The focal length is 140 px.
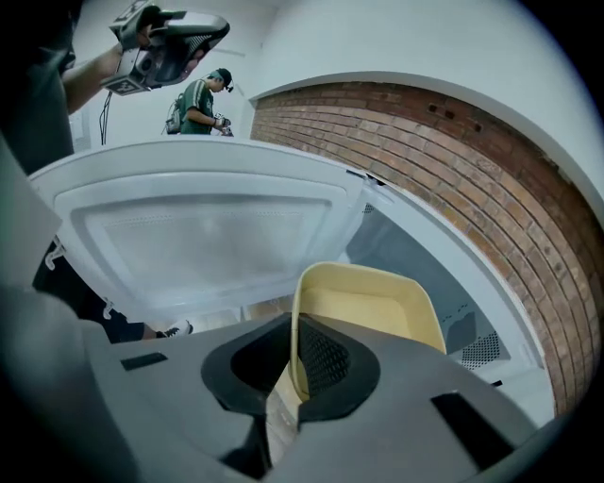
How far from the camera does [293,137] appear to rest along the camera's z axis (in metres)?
1.071

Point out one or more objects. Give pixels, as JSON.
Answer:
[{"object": "door", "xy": [199, 222]}, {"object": "yellow container", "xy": [363, 306]}]

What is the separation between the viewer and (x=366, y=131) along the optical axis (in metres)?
0.578

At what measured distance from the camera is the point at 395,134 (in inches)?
18.60

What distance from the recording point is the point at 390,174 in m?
0.546

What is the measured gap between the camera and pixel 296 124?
100.2cm

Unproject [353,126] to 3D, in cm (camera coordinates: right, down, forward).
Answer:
(29.2, -63.0, 63.0)

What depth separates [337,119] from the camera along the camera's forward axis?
27.37 inches

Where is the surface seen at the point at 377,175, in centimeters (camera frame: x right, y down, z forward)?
(37.0, -31.3, 59.4)

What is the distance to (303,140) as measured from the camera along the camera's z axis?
97.2cm

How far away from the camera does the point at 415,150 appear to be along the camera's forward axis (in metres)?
0.429
